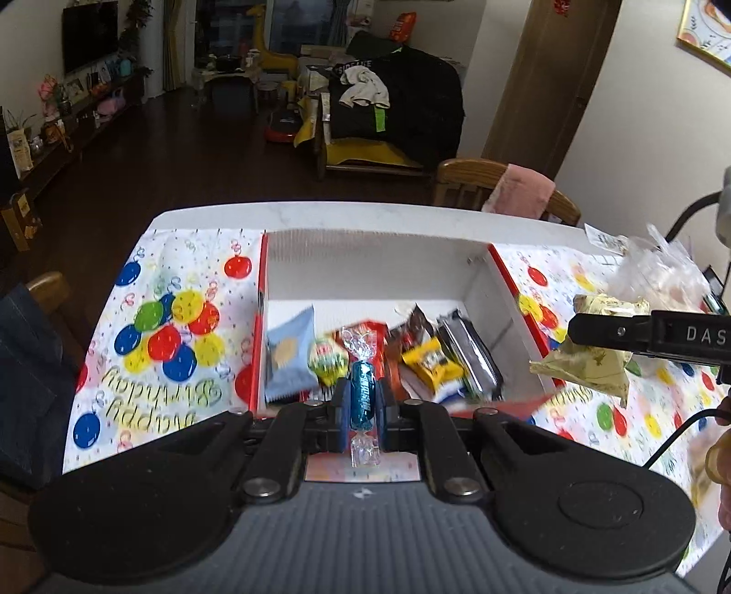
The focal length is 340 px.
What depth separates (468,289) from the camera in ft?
1.53

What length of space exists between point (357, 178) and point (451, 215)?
63.71 inches

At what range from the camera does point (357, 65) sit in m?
1.65

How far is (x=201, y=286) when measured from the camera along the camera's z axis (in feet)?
1.40

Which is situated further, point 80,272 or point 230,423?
point 80,272

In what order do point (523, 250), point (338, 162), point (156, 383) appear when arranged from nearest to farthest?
point (156, 383) → point (523, 250) → point (338, 162)

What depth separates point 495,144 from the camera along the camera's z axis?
211.1cm

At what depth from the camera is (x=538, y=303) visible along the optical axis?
20.24 inches

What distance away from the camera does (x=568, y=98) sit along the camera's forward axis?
73.77 inches

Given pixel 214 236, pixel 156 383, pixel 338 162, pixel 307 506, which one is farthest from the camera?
pixel 338 162

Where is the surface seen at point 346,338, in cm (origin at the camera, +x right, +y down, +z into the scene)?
(-1.4, 3.2, 31.7)

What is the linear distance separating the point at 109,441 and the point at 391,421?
341 millimetres

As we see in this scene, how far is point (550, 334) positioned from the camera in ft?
1.55

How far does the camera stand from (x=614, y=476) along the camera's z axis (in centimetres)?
5.1

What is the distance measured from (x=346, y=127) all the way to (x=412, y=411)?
1913 millimetres

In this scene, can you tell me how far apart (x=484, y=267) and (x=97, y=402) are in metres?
0.50

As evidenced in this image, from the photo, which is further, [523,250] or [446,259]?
[523,250]

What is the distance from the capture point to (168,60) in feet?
9.85

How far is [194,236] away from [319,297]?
23.8 cm

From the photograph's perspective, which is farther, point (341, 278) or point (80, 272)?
point (80, 272)

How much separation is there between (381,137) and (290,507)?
2.02m

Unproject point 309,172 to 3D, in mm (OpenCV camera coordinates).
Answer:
(-339, -854, 2094)

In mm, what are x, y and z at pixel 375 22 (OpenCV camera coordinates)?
(171, -3448, 3121)
